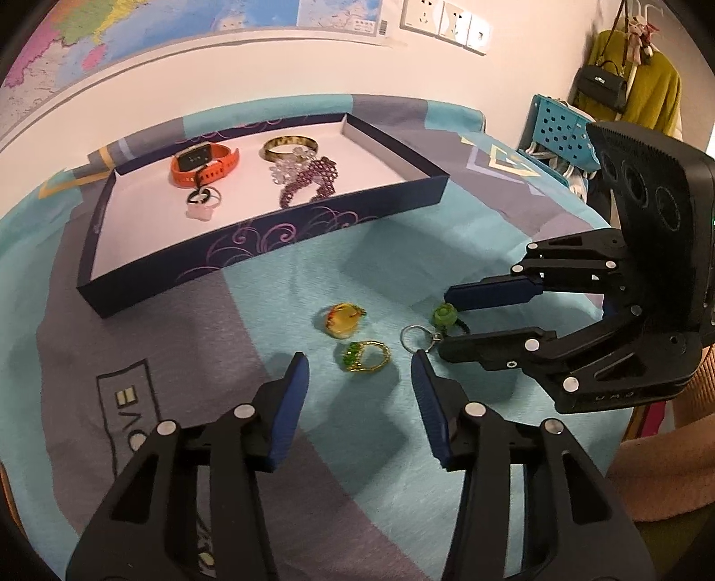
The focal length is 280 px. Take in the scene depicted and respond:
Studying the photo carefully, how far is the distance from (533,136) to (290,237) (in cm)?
91.4

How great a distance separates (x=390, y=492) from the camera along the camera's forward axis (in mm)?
95

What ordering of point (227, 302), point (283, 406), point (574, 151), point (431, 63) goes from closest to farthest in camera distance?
point (283, 406)
point (227, 302)
point (431, 63)
point (574, 151)

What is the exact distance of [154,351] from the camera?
0.385 ft

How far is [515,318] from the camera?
167 millimetres

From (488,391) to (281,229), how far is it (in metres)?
0.156

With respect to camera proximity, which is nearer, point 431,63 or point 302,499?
point 302,499

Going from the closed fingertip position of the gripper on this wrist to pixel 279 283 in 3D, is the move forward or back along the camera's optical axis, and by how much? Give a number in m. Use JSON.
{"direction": "forward", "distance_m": 0.030}

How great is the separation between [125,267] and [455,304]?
199mm

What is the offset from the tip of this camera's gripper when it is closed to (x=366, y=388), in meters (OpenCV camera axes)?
(0.004, 0.014, -0.004)

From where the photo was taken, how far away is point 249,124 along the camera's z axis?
25.3cm

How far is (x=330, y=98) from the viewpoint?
0.340 meters

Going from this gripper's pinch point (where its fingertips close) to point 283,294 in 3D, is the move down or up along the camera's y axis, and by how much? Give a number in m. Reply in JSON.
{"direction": "up", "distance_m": 0.031}

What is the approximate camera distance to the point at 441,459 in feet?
0.218

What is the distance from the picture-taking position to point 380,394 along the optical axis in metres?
0.126

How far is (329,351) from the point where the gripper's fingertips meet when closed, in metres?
0.017

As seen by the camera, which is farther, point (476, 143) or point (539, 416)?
point (476, 143)

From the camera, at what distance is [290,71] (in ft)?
0.944

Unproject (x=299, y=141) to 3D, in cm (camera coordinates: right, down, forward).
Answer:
(-7.0, -17.2, 28.5)

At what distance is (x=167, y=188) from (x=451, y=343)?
276 mm

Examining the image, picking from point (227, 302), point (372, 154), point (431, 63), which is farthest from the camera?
point (431, 63)

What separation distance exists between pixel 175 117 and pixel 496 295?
0.405 meters

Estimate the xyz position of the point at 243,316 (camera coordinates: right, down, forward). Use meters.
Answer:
(-0.065, 0.016, 0.143)

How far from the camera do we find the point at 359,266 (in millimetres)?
178

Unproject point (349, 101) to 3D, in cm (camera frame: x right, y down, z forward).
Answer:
(-1.6, -29.0, 35.6)

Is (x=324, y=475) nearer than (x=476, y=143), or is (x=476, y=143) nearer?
(x=324, y=475)

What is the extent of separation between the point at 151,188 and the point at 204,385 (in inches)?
8.68
